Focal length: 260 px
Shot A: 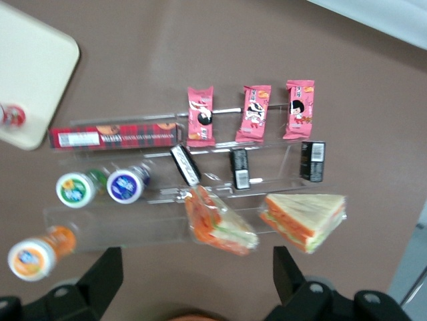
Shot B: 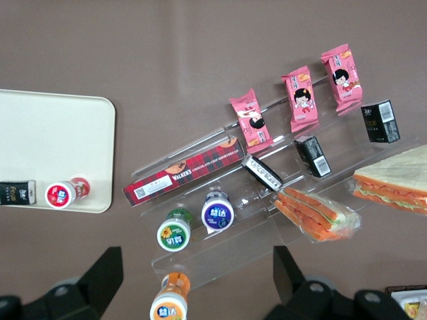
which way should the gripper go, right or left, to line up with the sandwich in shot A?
right
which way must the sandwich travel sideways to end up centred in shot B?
left
